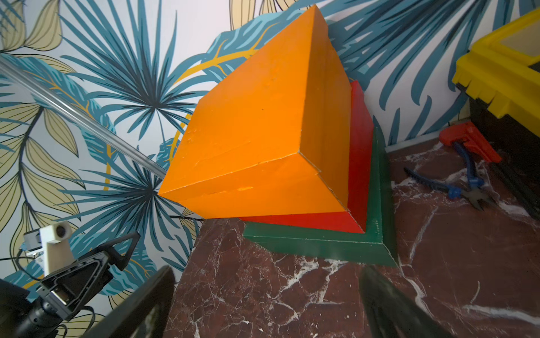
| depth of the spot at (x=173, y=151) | 78.7 centimetres. |
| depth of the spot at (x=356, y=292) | 38.4 centimetres. |
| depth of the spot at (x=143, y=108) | 64.9 centimetres. |
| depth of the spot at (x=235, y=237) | 71.7 centimetres. |
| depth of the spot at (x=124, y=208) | 75.9 centimetres. |
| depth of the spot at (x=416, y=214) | 39.5 centimetres. |
